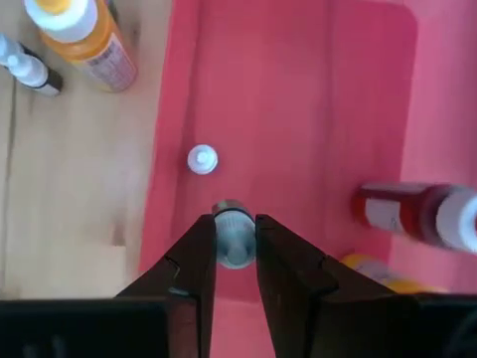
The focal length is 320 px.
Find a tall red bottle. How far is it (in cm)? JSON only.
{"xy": [435, 218], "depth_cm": 15.6}
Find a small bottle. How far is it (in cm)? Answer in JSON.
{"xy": [232, 236], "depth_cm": 10.5}
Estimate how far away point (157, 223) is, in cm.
23.4
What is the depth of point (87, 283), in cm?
23.2
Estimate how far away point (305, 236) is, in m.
0.238
